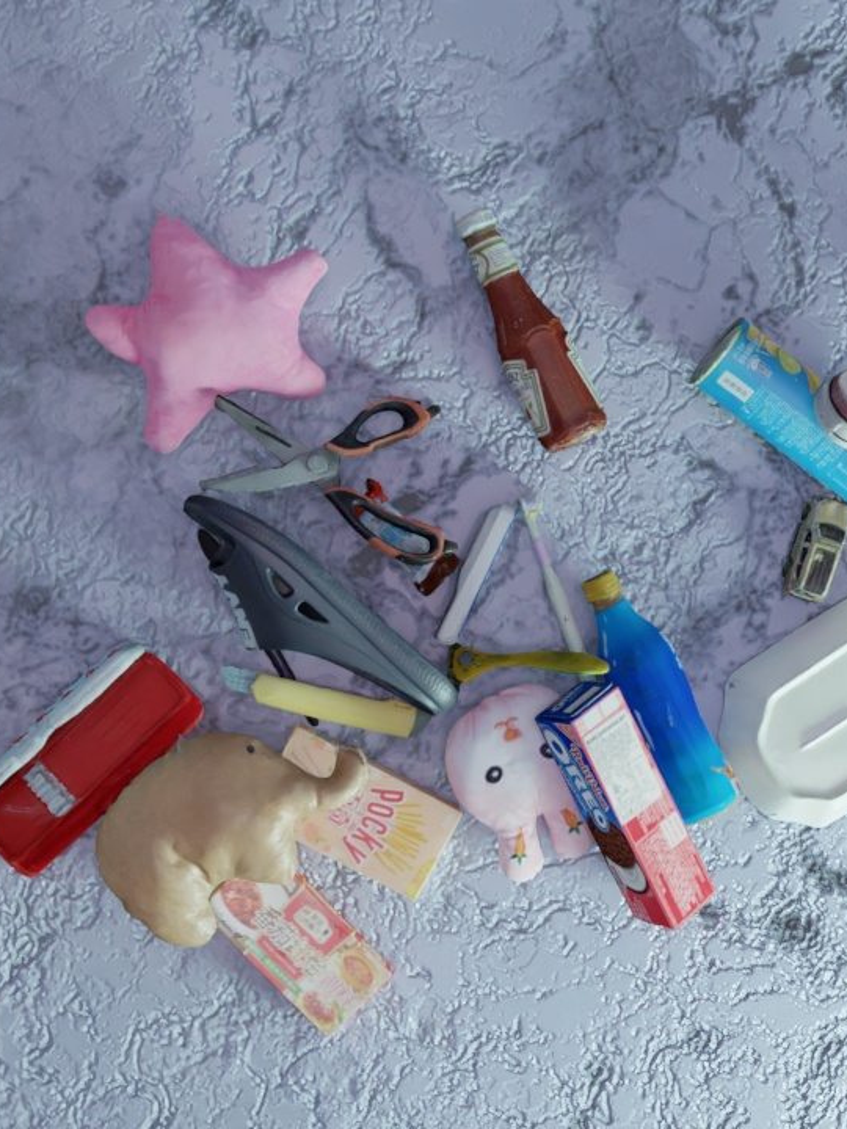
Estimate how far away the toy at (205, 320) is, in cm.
114.3
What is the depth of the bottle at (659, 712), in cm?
119.2
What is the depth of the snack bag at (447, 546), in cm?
117.5
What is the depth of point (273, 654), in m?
1.178
